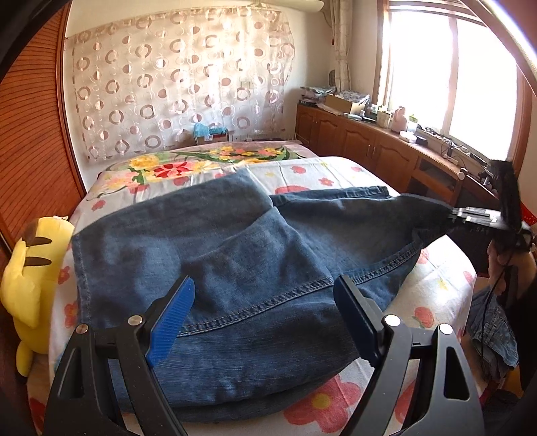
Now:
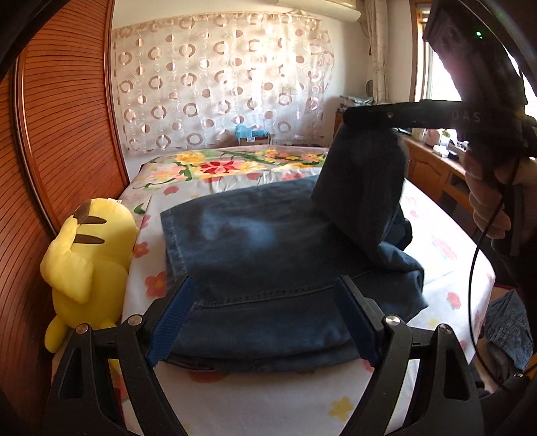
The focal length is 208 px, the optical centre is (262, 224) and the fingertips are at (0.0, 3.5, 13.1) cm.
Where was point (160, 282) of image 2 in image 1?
[74, 311]
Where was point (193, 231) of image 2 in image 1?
[97, 256]
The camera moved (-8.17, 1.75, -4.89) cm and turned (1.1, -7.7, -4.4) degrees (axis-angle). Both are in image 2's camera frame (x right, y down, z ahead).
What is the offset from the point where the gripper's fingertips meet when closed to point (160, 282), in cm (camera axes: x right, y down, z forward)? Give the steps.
In image 1: (74, 311)
Lens distortion: too large to triangulate
Depth ~ 23.0 cm
Right of the camera ~ -12.8 cm
Down from the camera ~ 7.2 cm
Offset = (right, down, depth) - fingertips = (-12.8, 7.2, 23.0) - (0.0, 3.5, 13.1) = (-12.8, 3.7, 9.9) cm
Would closing now pinch that exact spot? no
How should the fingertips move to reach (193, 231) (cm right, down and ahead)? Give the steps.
In image 1: (97, 256)
Lens distortion: too large to triangulate
Depth ~ 25.8 cm
Right of the camera ~ -9.0 cm
Down from the camera ~ 0.9 cm
Offset = (right, down, depth) - fingertips = (-9.0, 0.9, 25.8) - (0.0, 3.5, 13.1) = (-9.0, -2.6, 12.7) cm
Would closing now pinch that exact spot? no
